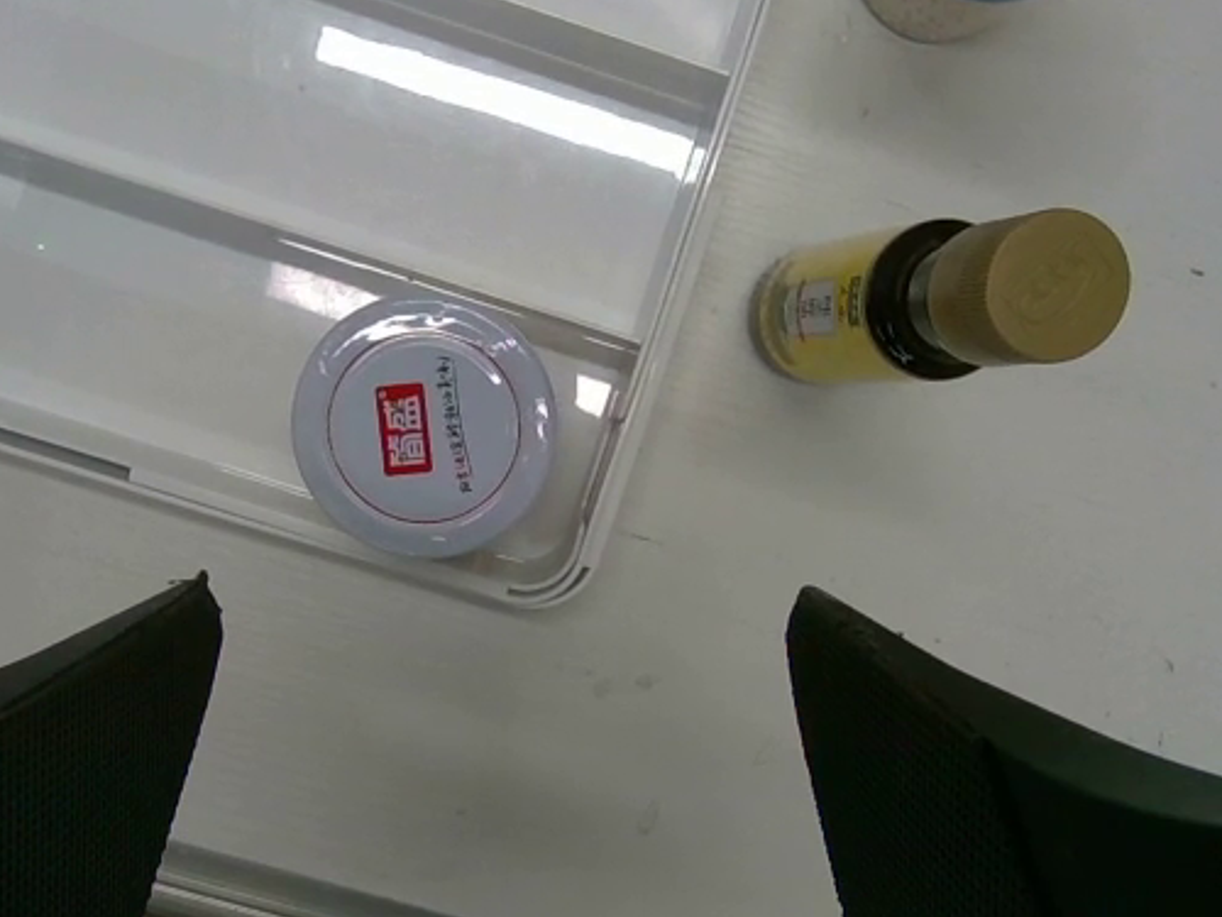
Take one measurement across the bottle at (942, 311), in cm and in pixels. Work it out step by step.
True size ≈ 3.5 cm
Edges: (928, 224), (953, 378)
Apparent size = √((953 - 928)² + (378 - 224)²) = 156 px
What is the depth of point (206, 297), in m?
0.309
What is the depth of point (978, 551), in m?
0.335
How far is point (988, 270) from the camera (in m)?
0.172
